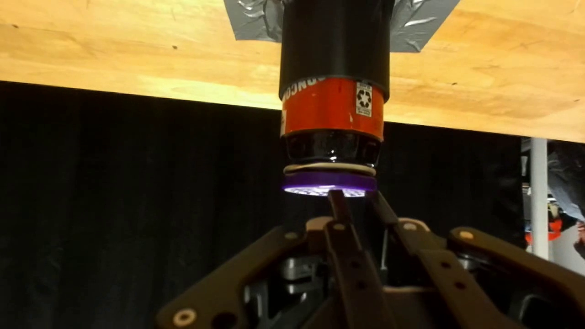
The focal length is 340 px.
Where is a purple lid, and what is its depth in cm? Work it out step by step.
Pixel: (309, 183)
Endpoints: (284, 183), (376, 184)
Size in pixels = sqrt((376 - 284)^2 + (184 - 183)^2) = 92 px
True size: about 5.9 cm
Depth = focal length * true size / size in pixels = 340 * 5.9 / 92 = 21.8 cm
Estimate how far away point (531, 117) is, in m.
0.478
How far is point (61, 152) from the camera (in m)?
0.596
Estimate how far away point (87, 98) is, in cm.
61.1
